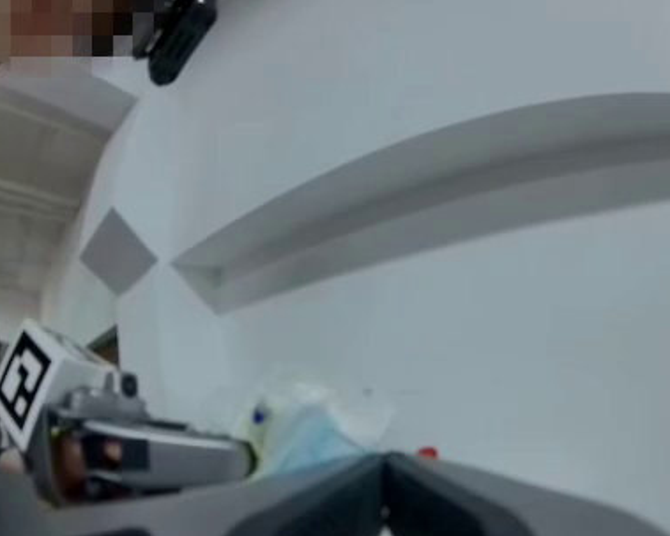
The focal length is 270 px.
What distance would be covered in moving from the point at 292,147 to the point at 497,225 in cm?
44.1

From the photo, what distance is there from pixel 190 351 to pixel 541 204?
93.1 centimetres

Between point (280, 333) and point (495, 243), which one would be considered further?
point (280, 333)

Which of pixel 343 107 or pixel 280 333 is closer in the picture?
pixel 343 107

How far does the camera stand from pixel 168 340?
666 mm

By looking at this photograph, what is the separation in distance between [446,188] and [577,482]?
2.179 feet

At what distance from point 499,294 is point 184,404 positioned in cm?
80.6

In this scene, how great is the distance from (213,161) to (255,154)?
17.7 centimetres

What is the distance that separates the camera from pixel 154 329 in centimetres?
66.7

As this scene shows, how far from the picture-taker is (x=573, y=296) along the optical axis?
14.69 inches

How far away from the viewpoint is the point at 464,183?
52.7 cm

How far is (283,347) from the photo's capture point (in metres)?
0.671

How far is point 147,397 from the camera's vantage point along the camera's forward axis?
0.648 meters

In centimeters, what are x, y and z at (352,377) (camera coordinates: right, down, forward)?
(3.5, 24.2, 55.8)

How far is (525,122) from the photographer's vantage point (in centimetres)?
37.6

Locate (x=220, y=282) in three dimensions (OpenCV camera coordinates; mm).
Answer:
(-369, 36, 849)

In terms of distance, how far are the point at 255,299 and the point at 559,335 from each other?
0.737 meters

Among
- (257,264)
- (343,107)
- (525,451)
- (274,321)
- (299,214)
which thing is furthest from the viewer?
(257,264)

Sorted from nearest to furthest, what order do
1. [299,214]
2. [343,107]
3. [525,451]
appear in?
[525,451] < [343,107] < [299,214]

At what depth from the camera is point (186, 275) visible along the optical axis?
784mm

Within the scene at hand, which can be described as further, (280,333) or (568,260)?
(280,333)

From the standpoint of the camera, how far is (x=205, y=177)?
2.328 feet

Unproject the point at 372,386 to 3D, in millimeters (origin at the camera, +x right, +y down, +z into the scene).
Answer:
(76, 253, 530)
